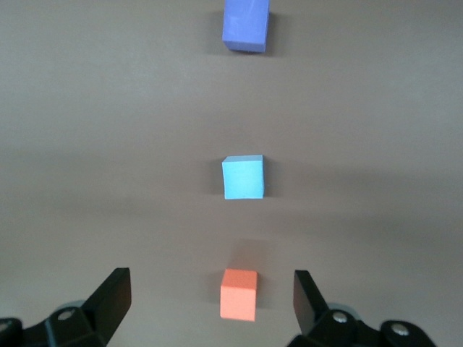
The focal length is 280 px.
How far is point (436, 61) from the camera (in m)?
0.421
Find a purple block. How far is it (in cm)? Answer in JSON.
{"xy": [246, 24], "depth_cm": 38.5}
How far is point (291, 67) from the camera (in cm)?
44.5
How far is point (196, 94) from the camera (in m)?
0.471
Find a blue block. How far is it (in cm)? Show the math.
Pixel: (244, 177)
Opposite edges: (222, 178), (263, 176)
Apparent span = sqrt((263 - 222)^2 + (178 - 176)^2) = 41 px
True span ≈ 6.2 cm
Distance from the camera = focal length * true span / apparent span = 280 * 6.2 / 41 = 42.3 cm
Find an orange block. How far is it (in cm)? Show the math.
Pixel: (239, 295)
Opposite edges: (220, 293), (256, 296)
Apparent span = sqrt((256 - 220)^2 + (296 - 293)^2) = 36 px
True span ≈ 6.3 cm
Distance from the camera = focal length * true span / apparent span = 280 * 6.3 / 36 = 49.0 cm
